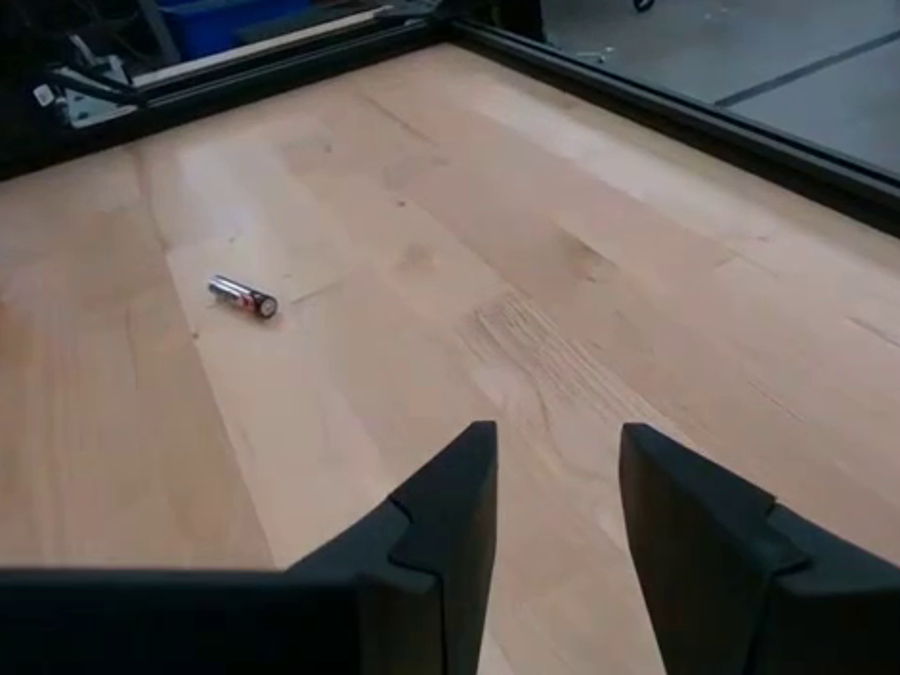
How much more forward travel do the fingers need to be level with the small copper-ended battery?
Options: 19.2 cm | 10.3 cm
19.2 cm
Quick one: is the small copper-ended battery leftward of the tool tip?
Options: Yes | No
Yes
